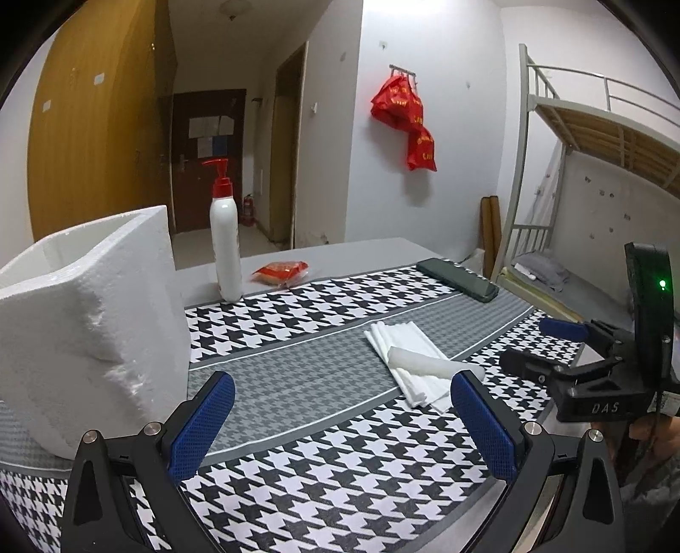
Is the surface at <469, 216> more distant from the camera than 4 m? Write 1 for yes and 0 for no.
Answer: 0
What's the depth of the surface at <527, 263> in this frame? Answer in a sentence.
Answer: It's about 1.31 m away.
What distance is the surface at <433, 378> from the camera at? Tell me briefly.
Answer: Depth: 0.25 m.
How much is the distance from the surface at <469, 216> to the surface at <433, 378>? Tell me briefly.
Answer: 2.11 m or so.
